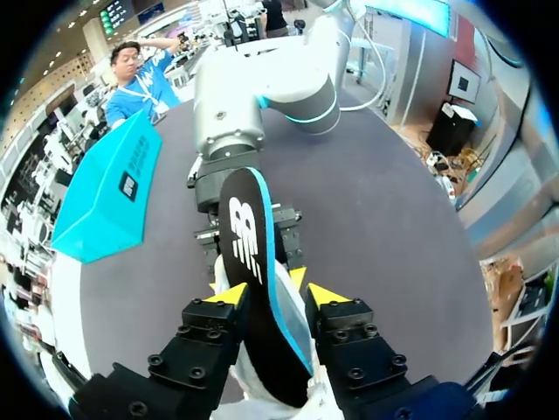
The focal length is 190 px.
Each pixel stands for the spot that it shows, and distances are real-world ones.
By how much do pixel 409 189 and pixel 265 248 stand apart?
0.332m

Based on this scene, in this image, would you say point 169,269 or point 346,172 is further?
point 346,172

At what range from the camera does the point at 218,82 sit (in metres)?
0.196

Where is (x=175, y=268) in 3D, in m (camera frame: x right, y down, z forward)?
(-0.175, 0.092, 0.274)

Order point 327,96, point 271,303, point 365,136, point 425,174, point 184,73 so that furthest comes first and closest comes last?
point 184,73 > point 365,136 > point 425,174 > point 327,96 > point 271,303

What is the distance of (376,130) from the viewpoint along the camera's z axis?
15.13 inches

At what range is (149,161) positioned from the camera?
0.396 metres

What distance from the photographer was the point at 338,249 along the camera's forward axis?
0.853 feet

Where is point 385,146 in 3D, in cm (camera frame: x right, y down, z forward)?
(24.8, -15.6, 35.4)

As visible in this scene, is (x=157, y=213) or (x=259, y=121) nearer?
(x=259, y=121)

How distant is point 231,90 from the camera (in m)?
0.196

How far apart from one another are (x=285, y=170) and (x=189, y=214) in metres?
0.202

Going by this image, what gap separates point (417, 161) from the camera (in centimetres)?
32.5

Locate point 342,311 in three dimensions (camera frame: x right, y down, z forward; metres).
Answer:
(0.031, 0.046, 0.076)

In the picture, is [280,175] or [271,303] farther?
[280,175]

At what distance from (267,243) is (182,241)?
0.259 m

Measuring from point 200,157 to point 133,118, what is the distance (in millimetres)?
401

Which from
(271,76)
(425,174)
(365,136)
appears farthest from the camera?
(365,136)

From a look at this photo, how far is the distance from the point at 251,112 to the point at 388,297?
0.313 meters

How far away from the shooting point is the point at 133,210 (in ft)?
0.979

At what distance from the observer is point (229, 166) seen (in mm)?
176

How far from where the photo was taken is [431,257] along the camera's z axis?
22.5cm

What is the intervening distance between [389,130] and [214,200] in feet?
1.502
